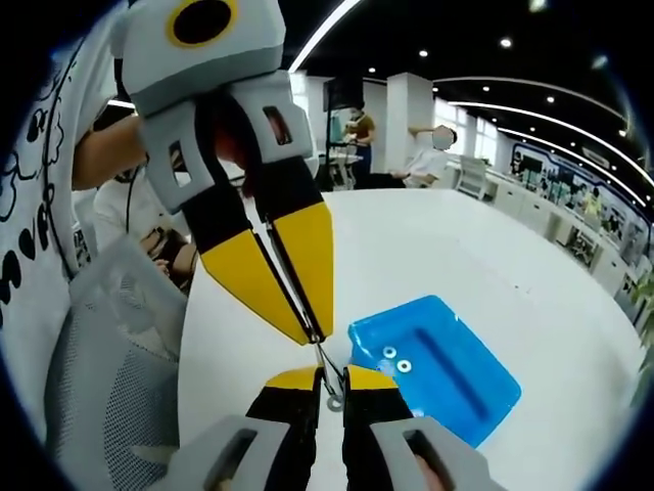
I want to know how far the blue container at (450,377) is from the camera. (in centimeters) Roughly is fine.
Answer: 19
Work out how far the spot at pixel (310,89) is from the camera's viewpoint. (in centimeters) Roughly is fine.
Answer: 295
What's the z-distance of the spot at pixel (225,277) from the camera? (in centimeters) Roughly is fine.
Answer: 7
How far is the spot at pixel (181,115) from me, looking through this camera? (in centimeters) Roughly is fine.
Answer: 6
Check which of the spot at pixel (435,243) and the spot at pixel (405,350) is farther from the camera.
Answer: spot at pixel (435,243)
